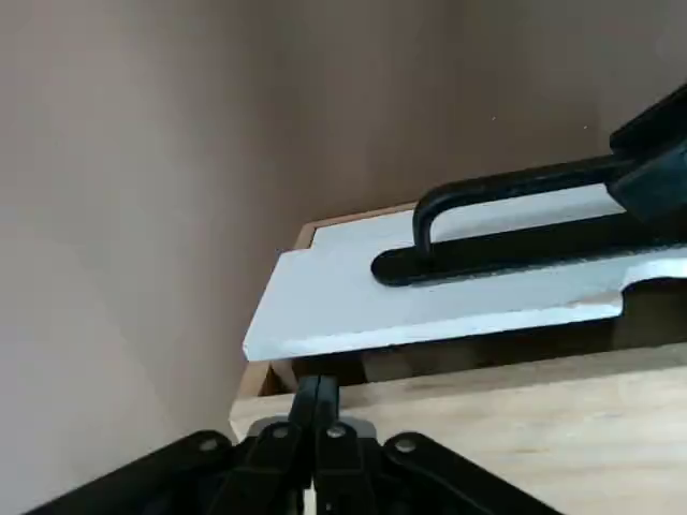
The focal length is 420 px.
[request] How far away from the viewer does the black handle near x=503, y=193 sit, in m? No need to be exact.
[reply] Roughly 0.15 metres from the viewpoint.
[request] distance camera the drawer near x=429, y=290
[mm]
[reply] Approximately 171 millimetres.
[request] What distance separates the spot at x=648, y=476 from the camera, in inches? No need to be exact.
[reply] It's roughly 7 inches from the lens.
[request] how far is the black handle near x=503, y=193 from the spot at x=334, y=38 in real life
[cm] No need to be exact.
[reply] I get 20 centimetres.
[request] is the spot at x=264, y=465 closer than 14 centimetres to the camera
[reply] yes
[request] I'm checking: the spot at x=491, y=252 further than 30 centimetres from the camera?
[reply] no
